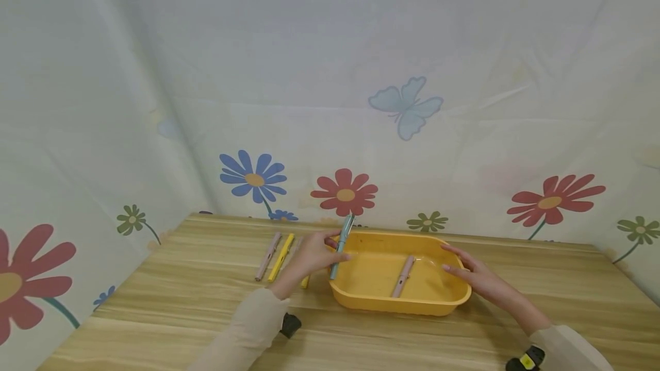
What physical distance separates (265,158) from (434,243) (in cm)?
39.3

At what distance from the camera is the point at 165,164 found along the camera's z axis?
0.562 m

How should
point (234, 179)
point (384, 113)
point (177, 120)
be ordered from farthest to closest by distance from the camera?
point (234, 179) → point (177, 120) → point (384, 113)

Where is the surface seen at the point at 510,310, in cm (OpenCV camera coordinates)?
(25.8, 20.2, 37.3)

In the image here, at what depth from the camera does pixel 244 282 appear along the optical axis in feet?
1.605

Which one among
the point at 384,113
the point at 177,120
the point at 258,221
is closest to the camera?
the point at 384,113

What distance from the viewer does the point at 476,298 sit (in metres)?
0.470

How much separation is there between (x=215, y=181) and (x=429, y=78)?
0.507m

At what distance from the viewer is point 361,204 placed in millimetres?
592

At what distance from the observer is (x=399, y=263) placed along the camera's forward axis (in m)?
0.524

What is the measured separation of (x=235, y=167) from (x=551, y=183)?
64.4cm

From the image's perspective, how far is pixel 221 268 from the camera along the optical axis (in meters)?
0.518

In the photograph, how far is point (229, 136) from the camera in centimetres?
50.1

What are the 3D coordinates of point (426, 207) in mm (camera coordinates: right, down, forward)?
(207, 52, 581)

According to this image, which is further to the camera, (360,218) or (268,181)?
(360,218)

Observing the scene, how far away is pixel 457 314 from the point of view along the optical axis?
0.443m

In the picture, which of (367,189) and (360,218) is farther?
(360,218)

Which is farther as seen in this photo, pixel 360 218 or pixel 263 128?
pixel 360 218

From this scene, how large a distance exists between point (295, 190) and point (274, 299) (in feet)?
0.948

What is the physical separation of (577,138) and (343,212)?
46.2 cm

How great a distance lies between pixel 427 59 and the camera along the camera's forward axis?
38.4 cm

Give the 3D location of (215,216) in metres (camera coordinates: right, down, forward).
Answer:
(-0.327, 0.089, 0.686)

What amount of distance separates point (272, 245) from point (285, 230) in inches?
2.35
